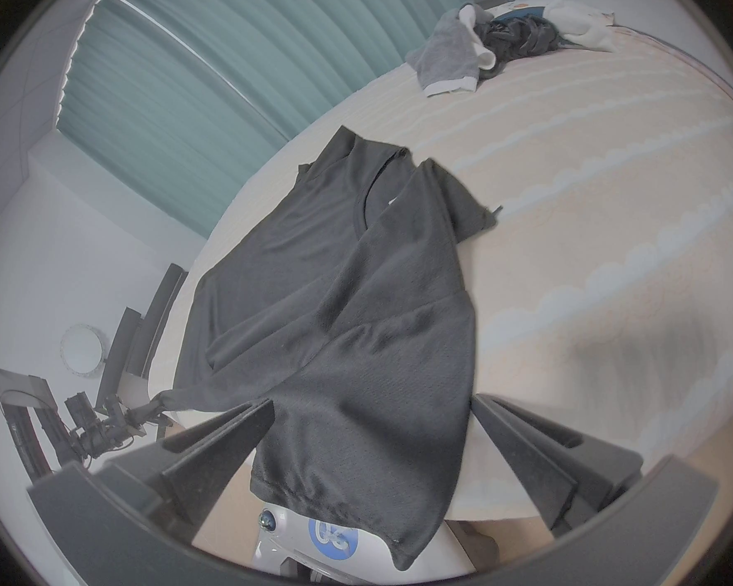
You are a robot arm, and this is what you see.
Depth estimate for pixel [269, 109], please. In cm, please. 114.4 centimetres
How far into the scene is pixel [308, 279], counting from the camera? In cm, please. 21.2 centimetres
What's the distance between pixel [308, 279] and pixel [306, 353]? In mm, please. 77 millimetres
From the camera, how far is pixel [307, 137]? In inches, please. 29.1 inches
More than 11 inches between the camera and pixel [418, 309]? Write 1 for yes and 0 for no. 0
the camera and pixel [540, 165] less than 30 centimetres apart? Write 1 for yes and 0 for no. 1
